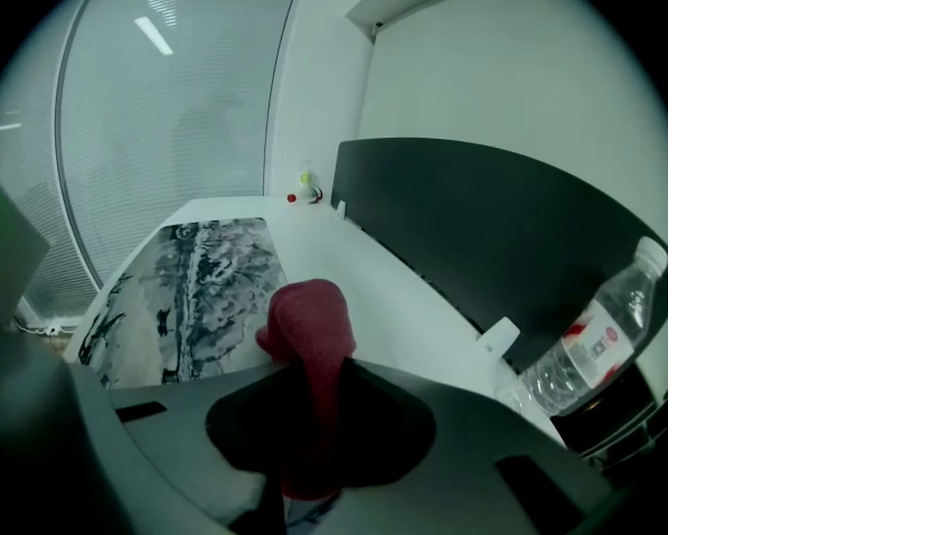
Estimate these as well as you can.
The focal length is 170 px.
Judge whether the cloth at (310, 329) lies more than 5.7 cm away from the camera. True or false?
True

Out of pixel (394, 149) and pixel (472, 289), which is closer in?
In the comparison between pixel (394, 149) and pixel (472, 289), the closer to the camera is pixel (472, 289).

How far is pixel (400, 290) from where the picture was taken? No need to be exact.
In this image, the depth of pixel (400, 290) is roughly 28 cm.

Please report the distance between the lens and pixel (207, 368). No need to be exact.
Pixel (207, 368) lies at roughly 12 cm from the camera.

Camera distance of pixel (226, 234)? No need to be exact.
The scene depth at pixel (226, 234) is 35 cm.

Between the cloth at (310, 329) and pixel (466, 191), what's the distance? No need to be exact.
As the crow flies, the cloth at (310, 329) to pixel (466, 191) is 29 cm.

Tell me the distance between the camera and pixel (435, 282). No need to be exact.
Measured from the camera, pixel (435, 282) is 29 cm away.

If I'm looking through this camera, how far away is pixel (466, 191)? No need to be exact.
From the viewpoint of this photo, pixel (466, 191) is 21 cm away.

